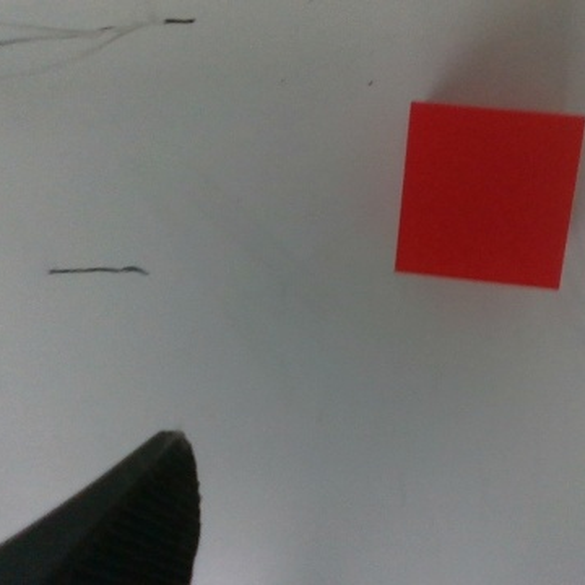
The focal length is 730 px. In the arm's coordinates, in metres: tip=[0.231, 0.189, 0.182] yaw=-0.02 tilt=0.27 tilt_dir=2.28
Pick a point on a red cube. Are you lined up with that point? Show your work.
Red cube: at (488, 194)
Going straight down, the gripper lands at: (477, 315)
Offset right in the picture ≈ 0.005 m
Offset up in the picture ≈ 0.045 m
Picture right, in the arm's axes = (cos(yaw), sin(yaw)) = (cos(-0.02), sin(-0.02)) = (1.000, -0.020)
Picture up, in the arm's axes = (-sin(yaw), cos(yaw)) = (0.020, 1.000)
Move = offset right × picture right + offset up × picture up = 0.005 × (1.000, -0.020) + 0.045 × (0.020, 1.000) = (0.006, 0.045) m
New position = tip + move = (0.231, 0.189) + (0.006, 0.045) = (0.237, 0.234) m
Length of the move = √(0.006² + 0.045²) = 0.045 m
Lined up (within 0.02 m)? 0.045 ≥ 0.02, so no
